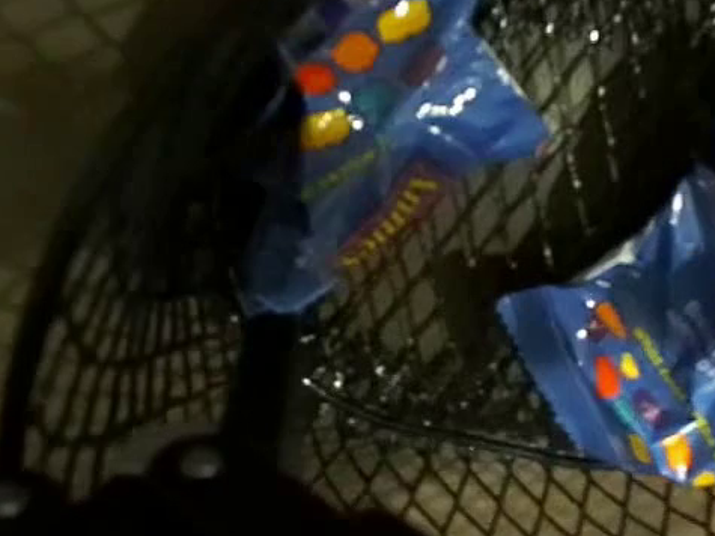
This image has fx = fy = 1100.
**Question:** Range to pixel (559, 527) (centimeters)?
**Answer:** About 27.9 cm.

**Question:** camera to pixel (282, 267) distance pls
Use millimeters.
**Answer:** About 201 mm.

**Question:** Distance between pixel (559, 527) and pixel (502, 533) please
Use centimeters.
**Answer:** About 1.5 cm.

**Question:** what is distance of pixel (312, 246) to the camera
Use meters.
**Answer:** About 0.198 m.

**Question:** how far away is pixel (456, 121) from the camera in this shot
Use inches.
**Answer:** About 8.0 in.

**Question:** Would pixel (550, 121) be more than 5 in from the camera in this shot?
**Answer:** Yes.

